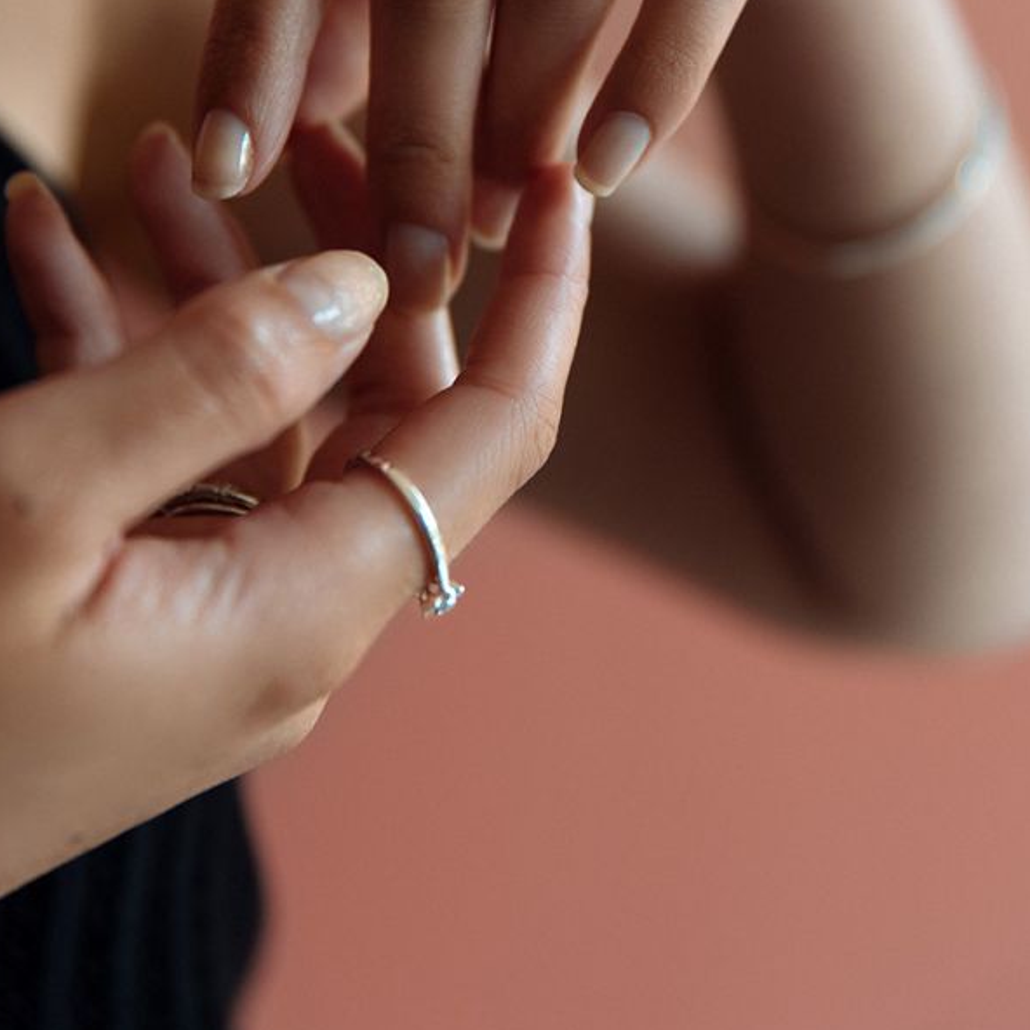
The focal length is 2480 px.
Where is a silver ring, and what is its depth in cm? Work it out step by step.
Location: (427, 528)
Edges: (374, 451), (453, 608)
Apparent span = sqrt((453 - 374)^2 + (608 - 451)^2) = 176 px
Real span: about 2.0 cm
Depth = focal length * real span / apparent span = 2480 * 2.0 / 176 = 28.2 cm
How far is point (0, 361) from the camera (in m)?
0.438
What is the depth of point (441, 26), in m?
0.326
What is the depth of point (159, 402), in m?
0.258
